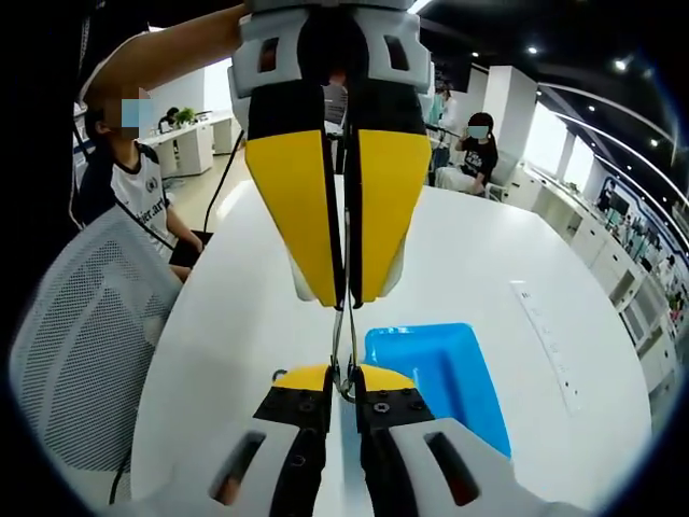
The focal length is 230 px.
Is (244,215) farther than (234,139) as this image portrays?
No

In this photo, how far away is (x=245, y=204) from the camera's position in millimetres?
476

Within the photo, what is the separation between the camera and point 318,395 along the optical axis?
7.6cm

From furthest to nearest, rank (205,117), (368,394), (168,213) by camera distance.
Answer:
(205,117)
(168,213)
(368,394)

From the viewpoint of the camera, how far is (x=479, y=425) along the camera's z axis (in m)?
0.157

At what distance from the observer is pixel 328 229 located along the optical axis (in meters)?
0.056

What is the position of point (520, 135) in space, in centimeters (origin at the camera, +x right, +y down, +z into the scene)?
(310.2, -229.2, 268.1)

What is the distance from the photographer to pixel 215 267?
315 millimetres

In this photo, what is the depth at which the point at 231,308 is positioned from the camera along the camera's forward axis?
0.265m

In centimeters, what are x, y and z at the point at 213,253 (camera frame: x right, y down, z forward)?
(-22.4, -1.7, 33.7)

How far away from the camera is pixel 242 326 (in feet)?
0.811

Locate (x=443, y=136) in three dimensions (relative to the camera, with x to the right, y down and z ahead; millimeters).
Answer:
(921, -1218, 1796)

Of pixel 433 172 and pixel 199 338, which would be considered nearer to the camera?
pixel 199 338

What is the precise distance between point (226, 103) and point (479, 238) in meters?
4.820

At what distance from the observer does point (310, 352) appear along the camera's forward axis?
23.6 cm

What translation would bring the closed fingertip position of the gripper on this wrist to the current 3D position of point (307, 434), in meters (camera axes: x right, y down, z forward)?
(-0.016, -0.010, -0.072)

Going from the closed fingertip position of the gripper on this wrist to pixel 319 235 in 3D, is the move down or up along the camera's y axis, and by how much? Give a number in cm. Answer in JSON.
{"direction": "up", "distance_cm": 6.9}

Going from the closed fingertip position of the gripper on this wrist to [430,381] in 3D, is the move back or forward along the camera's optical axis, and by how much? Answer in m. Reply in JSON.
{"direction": "forward", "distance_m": 0.092}

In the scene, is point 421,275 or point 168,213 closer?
point 421,275

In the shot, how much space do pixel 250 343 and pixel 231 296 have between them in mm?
79

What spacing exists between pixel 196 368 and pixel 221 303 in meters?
0.098

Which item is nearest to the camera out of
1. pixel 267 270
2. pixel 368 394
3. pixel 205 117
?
pixel 368 394

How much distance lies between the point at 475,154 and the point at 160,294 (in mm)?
2255

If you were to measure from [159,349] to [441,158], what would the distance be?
2.600 meters

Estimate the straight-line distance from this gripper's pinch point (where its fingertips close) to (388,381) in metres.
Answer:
0.042

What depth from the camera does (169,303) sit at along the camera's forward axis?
25.3 centimetres

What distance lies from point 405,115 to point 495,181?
2.330m
